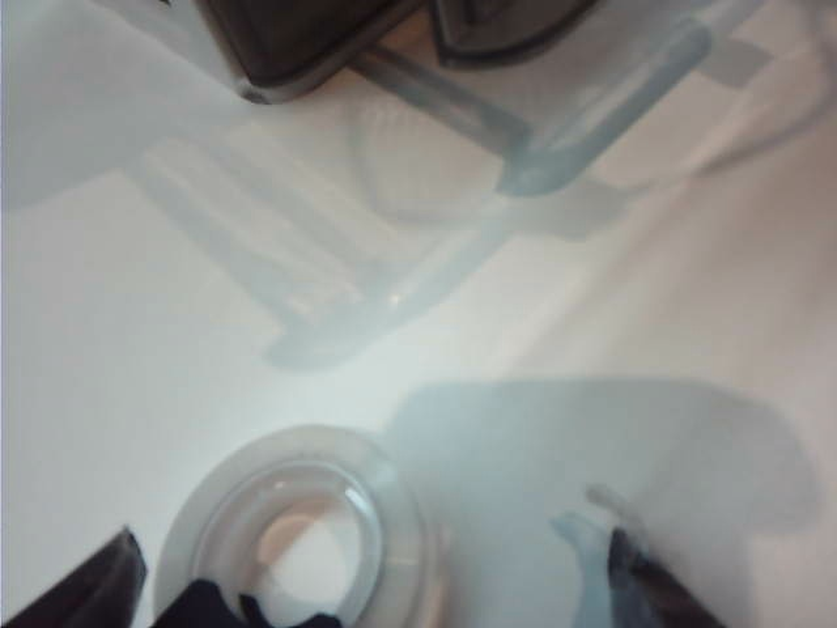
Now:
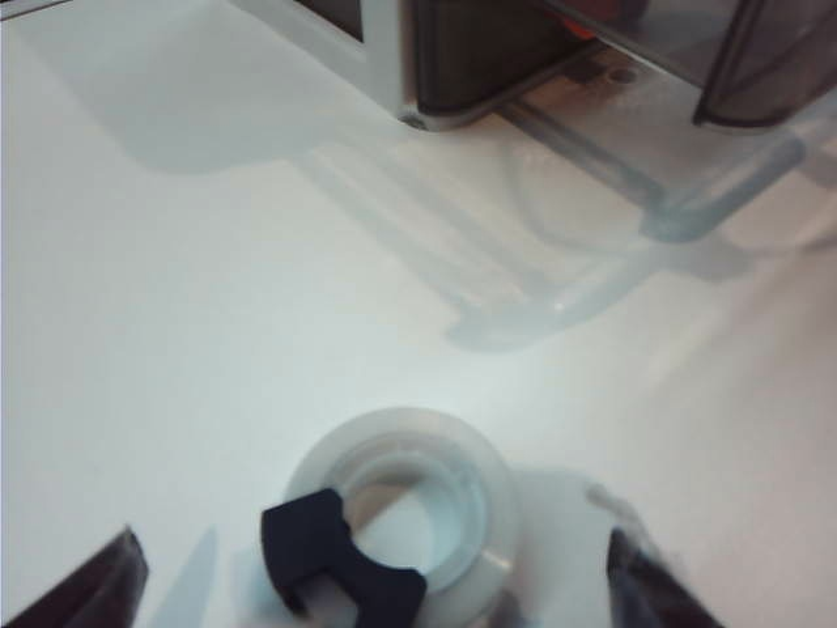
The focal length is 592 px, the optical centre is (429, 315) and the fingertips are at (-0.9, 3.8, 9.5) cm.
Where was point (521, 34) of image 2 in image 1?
out of view
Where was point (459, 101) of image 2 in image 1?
[295, 64]
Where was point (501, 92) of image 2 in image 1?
[344, 41]
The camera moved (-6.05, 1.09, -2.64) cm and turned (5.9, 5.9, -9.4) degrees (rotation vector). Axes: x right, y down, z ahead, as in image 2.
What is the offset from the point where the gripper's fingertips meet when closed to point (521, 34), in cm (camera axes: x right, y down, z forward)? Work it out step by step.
In image 1: out of view, so can't triangulate
Estimated depth ~ 20.5 cm
Right of the camera = (x - centre x) * depth / focal length = (521 - 429) * 20.5 / 592 = 3.2 cm
Down from the camera = (y - centre y) * depth / focal length = (34 - 315) * 20.5 / 592 = -9.7 cm
From the fingertips = (right, down, depth) - fingertips = (3.2, -9.7, 20.5) - (-0.9, 3.8, 9.5) = (4.1, -13.5, 11.0) cm
Would closing now pinch that exact spot? no
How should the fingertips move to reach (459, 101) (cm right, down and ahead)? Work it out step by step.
In image 1: (295, 64)
Lens distortion: small
Without the rotation = (295, 64) rotated by (-5.9, -5.9, 9.4) degrees = (274, 105)
Disparity in x = 274 - 459 = -185 px
Pixels from centre = 274 - 429 = -155 px
Depth = (focal length * move right - pixels from centre * move ahead) / disparity = (592 * (-6.05) - (-155) * (-2.64)) / (-185) = (-3581.6 - 409.2) / (-185) = -3990.8 / (-185) = 21.6 cm
Right of the camera = (x - centre x) * depth / focal length = (459 - 429) * 21.6 / 592 = 1.1 cm
Down from the camera = (y - centre y) * depth / focal length = (101 - 315) * 21.6 / 592 = -7.8 cm
From the fingertips = (right, down, depth) - fingertips = (1.1, -7.8, 21.6) - (-0.9, 3.8, 9.5) = (2.0, -11.6, 12.1) cm
Would closing now pinch that exact spot? no
